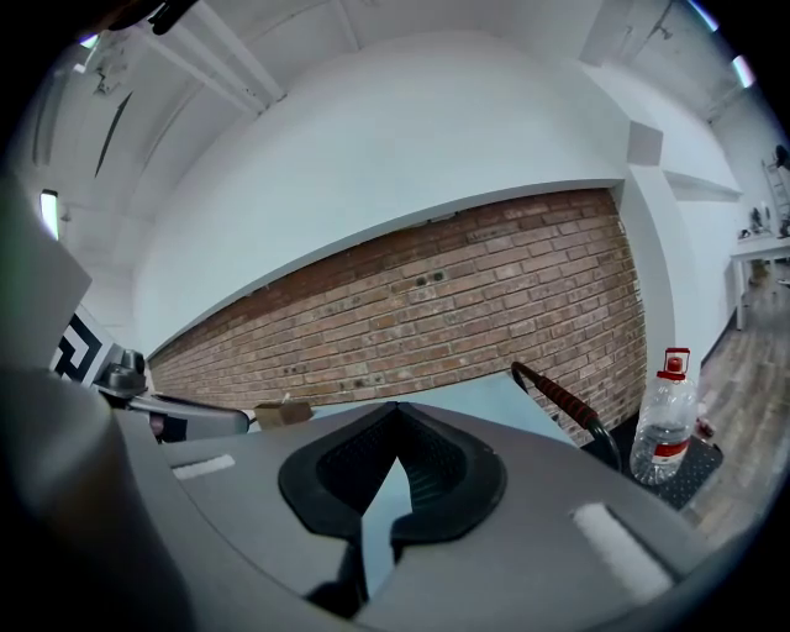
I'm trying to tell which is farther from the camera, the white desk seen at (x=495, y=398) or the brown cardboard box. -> The brown cardboard box.
